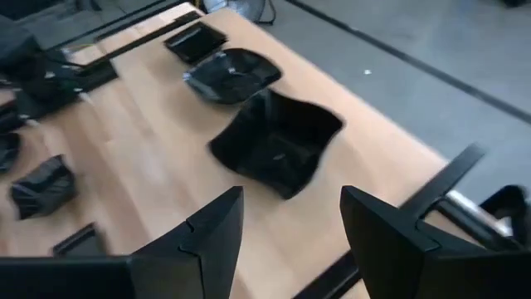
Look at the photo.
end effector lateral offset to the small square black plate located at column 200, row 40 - left: 4.1 in
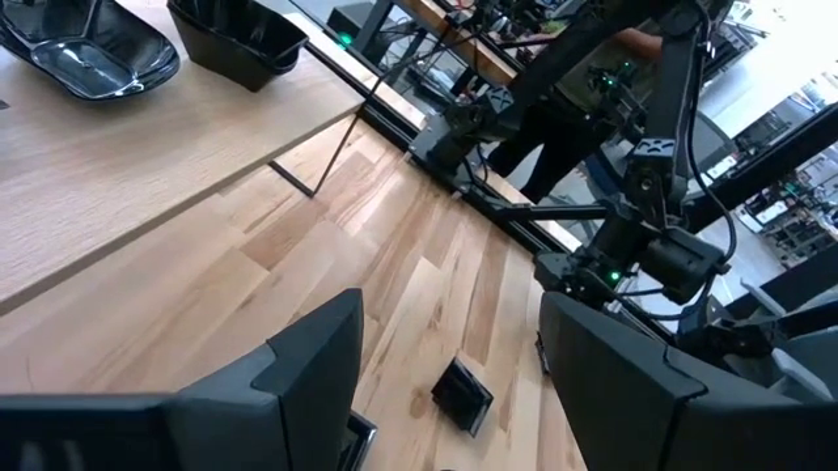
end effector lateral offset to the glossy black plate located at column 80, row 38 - left: 8.6 in
